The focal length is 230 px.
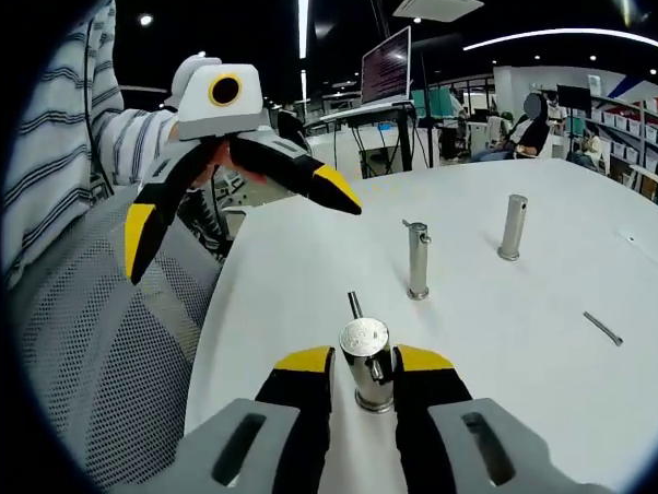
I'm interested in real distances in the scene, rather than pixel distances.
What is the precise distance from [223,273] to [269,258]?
6.5 centimetres

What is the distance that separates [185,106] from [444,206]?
347 millimetres

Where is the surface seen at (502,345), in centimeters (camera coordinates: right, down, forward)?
(11.5, 6.8, 11.4)

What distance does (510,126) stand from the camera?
7.602ft

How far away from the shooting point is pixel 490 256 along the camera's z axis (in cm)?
19.6

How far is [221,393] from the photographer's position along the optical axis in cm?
13.0

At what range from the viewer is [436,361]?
0.084 m

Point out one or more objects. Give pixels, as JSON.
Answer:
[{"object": "mesh chair", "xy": [119, 339]}]

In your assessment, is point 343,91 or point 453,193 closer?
point 453,193

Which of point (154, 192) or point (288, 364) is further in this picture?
point (154, 192)

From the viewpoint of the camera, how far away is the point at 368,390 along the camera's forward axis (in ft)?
0.309

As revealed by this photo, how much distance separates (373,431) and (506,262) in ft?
0.637

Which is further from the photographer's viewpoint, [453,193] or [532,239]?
[453,193]

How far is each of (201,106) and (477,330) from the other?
266 millimetres

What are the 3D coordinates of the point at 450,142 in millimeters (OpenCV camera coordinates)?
(2233, -1969, 3583)

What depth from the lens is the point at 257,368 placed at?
0.148 m

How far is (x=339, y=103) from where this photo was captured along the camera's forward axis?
474.9 centimetres

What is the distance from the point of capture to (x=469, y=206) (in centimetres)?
30.3
